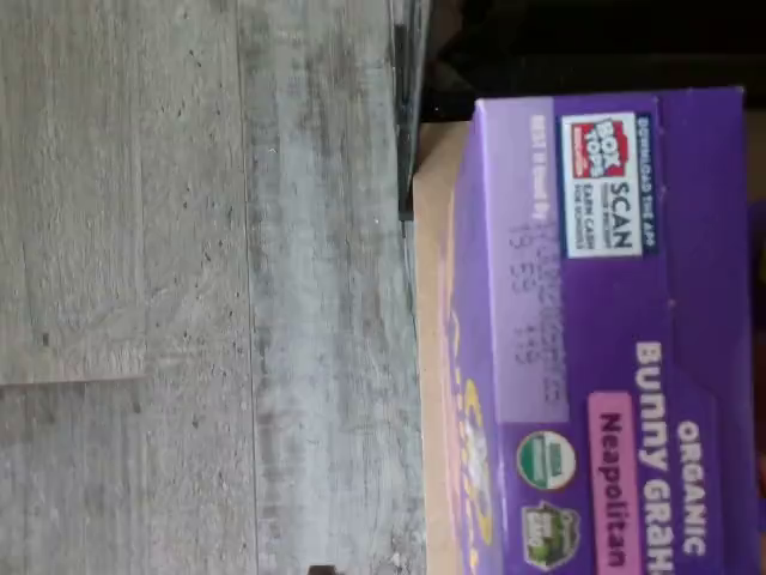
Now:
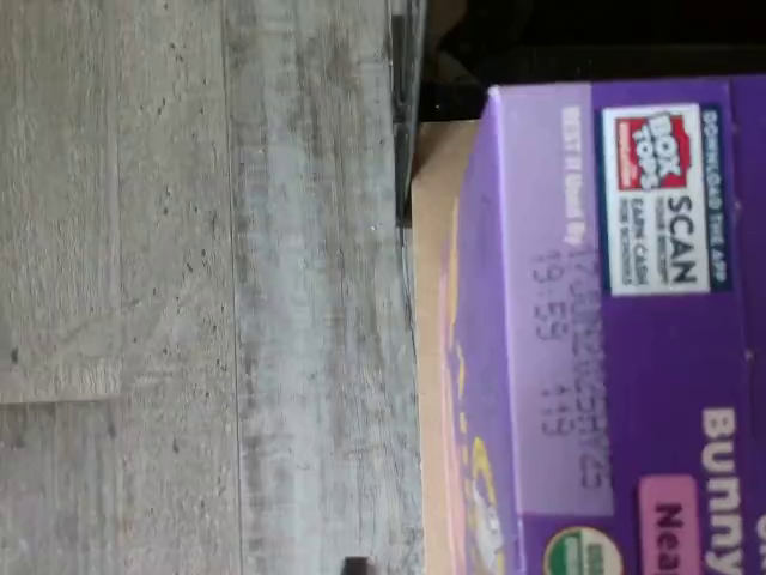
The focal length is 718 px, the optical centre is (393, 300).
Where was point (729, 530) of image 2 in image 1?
[657, 433]
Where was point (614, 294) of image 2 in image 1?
[570, 256]
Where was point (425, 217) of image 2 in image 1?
[425, 210]
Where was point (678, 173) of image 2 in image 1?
[618, 165]
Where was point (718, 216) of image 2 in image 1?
[649, 197]
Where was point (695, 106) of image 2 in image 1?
[632, 113]
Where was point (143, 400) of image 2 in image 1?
[165, 380]
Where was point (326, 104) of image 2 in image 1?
[333, 107]
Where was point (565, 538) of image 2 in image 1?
[532, 439]
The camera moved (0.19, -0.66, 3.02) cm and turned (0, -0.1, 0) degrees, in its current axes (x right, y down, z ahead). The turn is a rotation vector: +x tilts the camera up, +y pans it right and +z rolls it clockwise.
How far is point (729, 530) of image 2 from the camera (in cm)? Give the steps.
In image 1: (657, 433)
Lens distortion: small
Without the rotation = (657, 433) rotated by (0, 0.1, 0) degrees = (658, 433)
Shift in y = 433 - 530 = -97 px
Pixels from centre = 433 - 300 = 133 px
Depth = (focal length · move down - pixels from centre · move ahead) / shift = (718 · (-0.66) - 133 · 3.02) / (-97) = (-473.88 - 401.66) / (-97) = -875.54 / (-97) = 9.0 cm
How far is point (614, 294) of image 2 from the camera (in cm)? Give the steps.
In image 1: (570, 256)
Lens distortion: small
Without the rotation = (570, 256) rotated by (0, 0.1, 0) degrees = (571, 256)
Shift in x = 571 - 614 = -43 px
Pixels from centre = 571 - 393 = 178 px
Depth = (focal length · move right - pixels from centre · move ahead) / shift = (718 · 0.19 - 178 · 3.02) / (-43) = (136.42 - 537.56) / (-43) = -401.14 / (-43) = 9.3 cm
